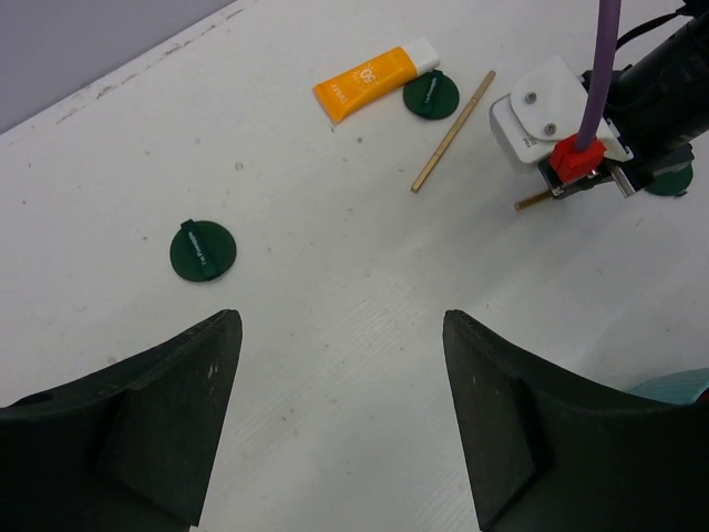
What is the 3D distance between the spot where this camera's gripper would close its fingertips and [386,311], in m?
0.191

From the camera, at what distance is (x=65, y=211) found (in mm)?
356

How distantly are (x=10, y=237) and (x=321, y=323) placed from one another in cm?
26.3

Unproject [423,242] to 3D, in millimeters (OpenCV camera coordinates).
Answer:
(55, -24, 357)

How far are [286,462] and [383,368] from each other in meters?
0.095

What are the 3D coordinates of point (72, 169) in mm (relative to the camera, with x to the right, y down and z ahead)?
(-245, -88, 368)

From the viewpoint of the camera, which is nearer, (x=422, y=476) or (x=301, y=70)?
(x=422, y=476)

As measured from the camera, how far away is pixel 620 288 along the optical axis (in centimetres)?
35.0

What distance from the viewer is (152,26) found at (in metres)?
0.400

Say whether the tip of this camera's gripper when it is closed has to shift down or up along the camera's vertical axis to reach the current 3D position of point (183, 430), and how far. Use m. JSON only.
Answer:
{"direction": "down", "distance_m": 0.021}

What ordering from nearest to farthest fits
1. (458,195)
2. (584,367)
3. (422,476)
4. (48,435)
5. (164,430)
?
(48,435), (164,430), (422,476), (584,367), (458,195)

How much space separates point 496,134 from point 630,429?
210 millimetres

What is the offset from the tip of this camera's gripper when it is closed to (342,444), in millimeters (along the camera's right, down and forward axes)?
(-4, 106, 157)

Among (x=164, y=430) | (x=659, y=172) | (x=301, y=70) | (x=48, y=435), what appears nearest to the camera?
(x=48, y=435)

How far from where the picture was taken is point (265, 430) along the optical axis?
12.12 inches

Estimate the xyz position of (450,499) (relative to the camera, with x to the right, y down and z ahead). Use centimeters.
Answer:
(6.4, 15.7, 29.7)

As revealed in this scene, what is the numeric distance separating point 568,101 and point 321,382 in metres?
0.237

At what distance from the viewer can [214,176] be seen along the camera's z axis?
370mm

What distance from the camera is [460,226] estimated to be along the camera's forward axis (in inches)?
14.27

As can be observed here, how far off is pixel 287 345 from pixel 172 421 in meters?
0.233

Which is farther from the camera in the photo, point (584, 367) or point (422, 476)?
point (584, 367)

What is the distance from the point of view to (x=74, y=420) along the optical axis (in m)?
0.063

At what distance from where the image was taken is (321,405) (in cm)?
31.4

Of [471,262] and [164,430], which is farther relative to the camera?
[471,262]

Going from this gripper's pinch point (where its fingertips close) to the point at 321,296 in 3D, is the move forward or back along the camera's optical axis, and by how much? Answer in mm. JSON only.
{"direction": "forward", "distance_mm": 191}

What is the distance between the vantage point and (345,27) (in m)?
0.427

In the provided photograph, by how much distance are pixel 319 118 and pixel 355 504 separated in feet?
1.038
